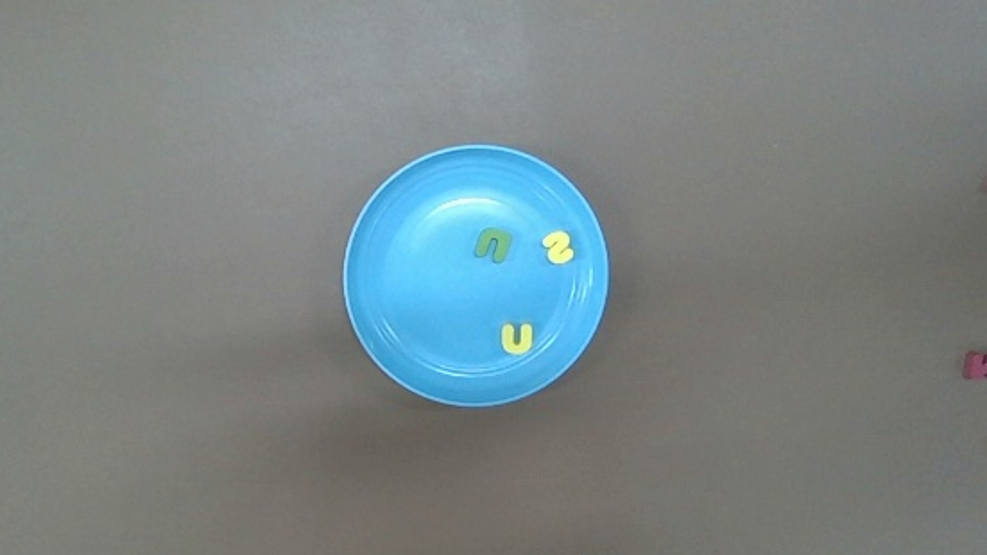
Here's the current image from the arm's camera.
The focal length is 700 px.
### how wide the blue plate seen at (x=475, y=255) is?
Looks like 7.7 in.

